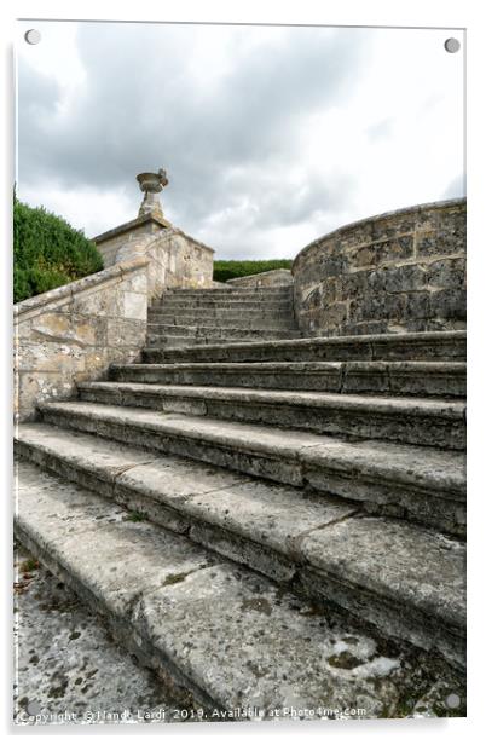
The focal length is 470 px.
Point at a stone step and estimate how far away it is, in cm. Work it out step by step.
Position in the image: (282, 533)
Opposite edges: (17, 432), (463, 606)
Span in pixels = sqrt((463 - 17)^2 + (606 - 432)^2) = 479 px
Actual span: about 199.2 cm
Depth = focal length * actual span / span in pixels = 470 * 199.2 / 479 = 195.5 cm
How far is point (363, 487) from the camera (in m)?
2.117
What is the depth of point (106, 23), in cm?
217.8
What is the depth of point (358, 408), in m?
2.625
